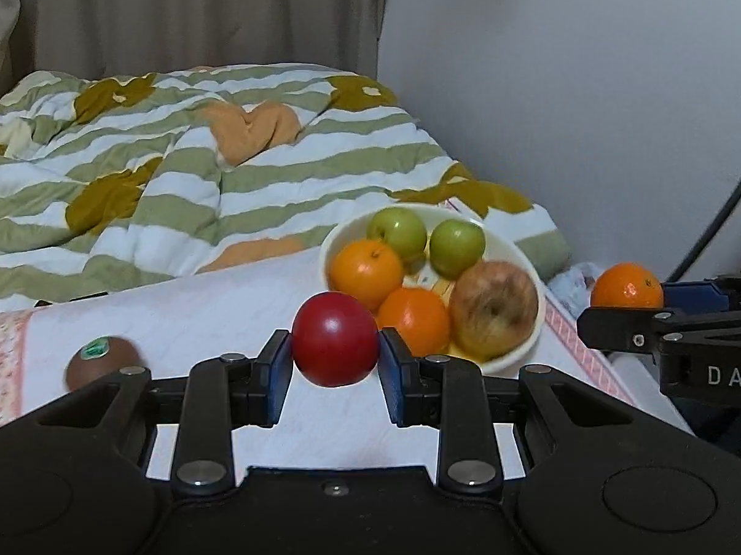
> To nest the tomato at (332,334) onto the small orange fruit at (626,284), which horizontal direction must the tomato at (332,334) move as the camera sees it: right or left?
right
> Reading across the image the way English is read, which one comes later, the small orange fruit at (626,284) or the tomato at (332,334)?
the small orange fruit
